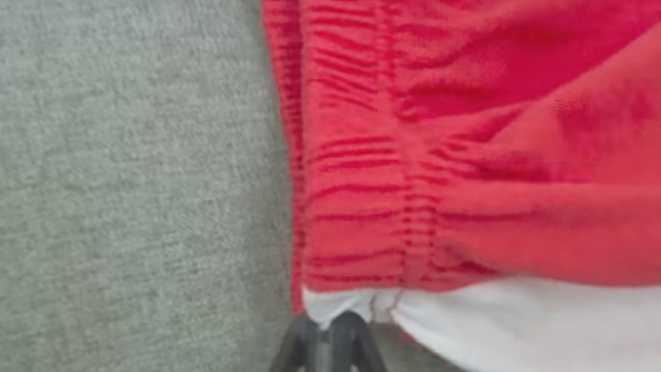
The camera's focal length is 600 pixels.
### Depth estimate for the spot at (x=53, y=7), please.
about 11.4 cm

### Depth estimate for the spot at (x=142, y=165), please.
about 10.9 cm

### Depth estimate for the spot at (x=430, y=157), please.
about 11.7 cm

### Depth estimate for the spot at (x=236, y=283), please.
about 10.8 cm

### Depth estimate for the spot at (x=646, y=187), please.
about 12.8 cm

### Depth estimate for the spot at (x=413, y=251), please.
about 10.8 cm

